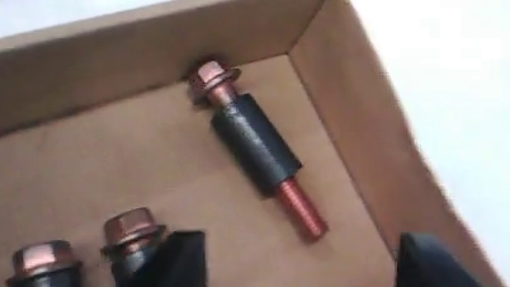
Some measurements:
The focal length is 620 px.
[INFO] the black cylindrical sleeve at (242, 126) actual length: 1.2 in
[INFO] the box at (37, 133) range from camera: 7.6 in
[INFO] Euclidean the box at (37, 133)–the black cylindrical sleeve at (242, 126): 2.5 in
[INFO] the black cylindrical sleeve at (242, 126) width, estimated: 0.6 in
